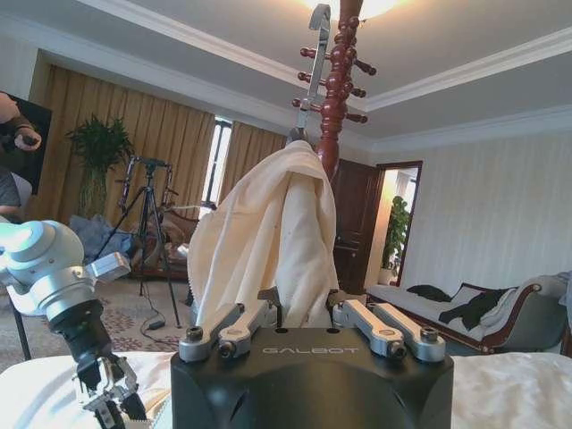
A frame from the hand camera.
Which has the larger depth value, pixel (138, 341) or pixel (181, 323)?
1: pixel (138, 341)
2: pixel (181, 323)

2

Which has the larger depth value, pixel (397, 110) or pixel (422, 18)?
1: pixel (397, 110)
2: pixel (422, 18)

1

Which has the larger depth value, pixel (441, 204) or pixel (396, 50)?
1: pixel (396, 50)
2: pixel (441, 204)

2

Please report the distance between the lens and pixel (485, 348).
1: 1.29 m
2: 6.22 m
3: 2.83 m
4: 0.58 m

3

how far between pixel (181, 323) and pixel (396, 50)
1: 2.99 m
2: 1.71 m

1

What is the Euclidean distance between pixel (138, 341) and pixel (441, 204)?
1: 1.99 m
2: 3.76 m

2

